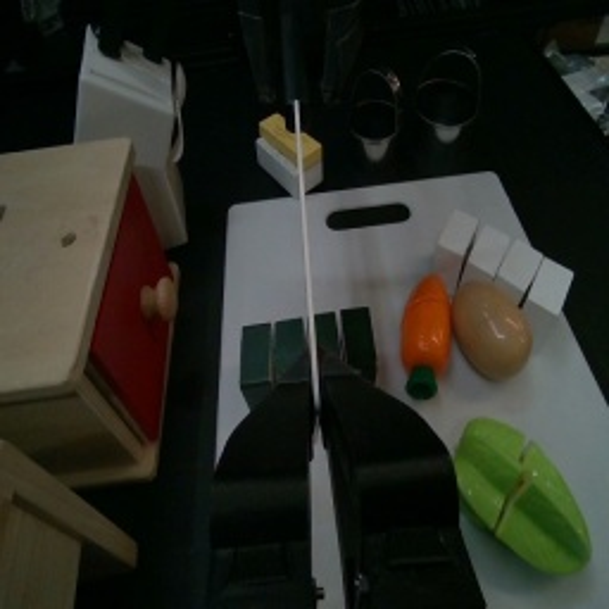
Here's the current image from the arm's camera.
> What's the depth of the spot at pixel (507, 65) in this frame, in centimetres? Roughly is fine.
Depth: 45cm.
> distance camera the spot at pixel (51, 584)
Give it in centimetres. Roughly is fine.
Maybe 15cm.
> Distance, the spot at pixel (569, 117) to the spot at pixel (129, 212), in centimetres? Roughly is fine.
About 43cm, straight-line.
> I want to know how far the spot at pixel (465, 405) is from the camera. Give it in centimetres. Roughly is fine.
I'd say 25cm.
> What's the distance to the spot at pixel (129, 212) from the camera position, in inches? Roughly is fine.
About 9in from the camera.
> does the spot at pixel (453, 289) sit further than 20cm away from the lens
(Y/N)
Y
